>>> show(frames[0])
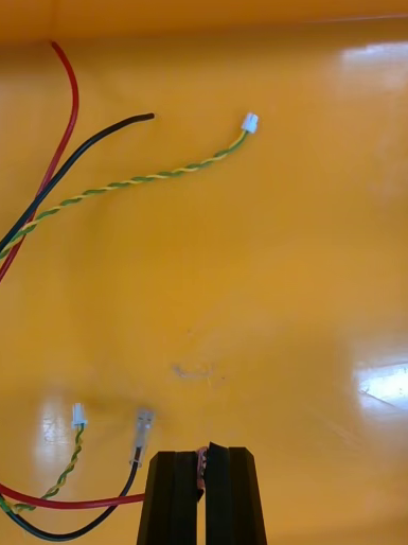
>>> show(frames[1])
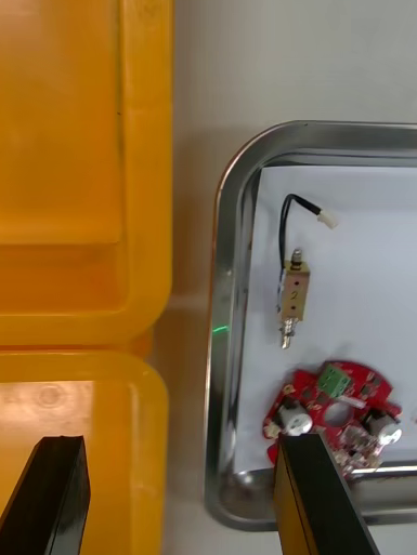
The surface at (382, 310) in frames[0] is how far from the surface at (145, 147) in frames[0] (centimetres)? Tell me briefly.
Around 11.4 cm.
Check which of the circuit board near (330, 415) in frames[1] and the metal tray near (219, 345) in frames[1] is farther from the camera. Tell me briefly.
The farther one is the circuit board.
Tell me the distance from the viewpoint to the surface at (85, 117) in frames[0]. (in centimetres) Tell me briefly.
It's about 13.7 cm away.
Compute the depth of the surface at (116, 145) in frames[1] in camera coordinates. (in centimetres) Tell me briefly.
20.4 cm.
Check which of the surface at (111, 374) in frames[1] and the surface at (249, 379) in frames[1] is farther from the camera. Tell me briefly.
Looks like the surface at (249, 379) in frames[1].
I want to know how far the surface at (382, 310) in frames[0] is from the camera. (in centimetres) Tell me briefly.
It's about 17.2 cm away.
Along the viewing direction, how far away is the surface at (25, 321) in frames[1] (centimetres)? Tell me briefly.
Somewhere near 16.5 cm.
